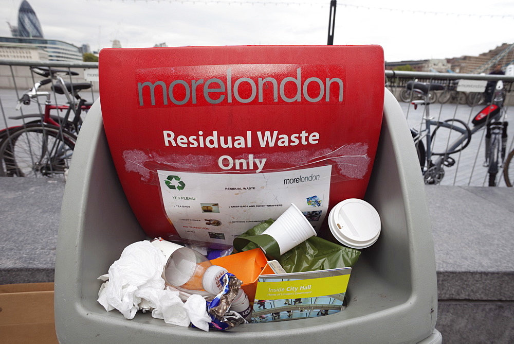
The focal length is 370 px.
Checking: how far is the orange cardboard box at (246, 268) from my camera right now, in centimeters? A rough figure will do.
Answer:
57
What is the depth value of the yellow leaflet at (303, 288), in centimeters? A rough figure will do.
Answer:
53
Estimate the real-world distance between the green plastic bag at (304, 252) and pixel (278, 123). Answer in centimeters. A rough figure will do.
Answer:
22
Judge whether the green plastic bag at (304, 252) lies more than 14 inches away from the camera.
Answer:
Yes.
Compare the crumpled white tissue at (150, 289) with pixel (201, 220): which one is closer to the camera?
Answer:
crumpled white tissue at (150, 289)
